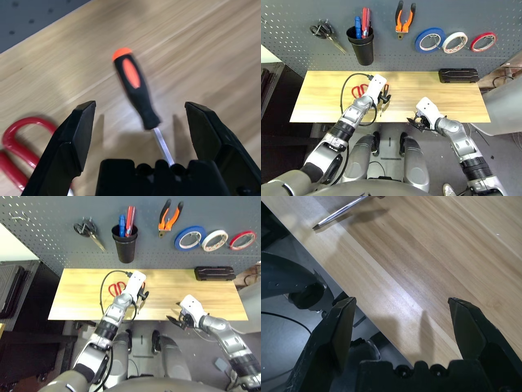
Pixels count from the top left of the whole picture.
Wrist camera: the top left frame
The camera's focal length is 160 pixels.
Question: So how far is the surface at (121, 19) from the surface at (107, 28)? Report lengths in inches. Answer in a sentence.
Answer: Taking depth into account, the surface at (121, 19) and the surface at (107, 28) are 0.8 inches apart.

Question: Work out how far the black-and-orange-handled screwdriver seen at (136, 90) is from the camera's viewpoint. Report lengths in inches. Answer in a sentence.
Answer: The camera is separated from the black-and-orange-handled screwdriver seen at (136, 90) by 6.0 inches.

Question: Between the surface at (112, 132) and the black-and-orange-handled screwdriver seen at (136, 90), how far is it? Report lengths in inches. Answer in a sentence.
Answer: Between the black-and-orange-handled screwdriver seen at (136, 90) and the surface at (112, 132), the distance is 1.9 inches.

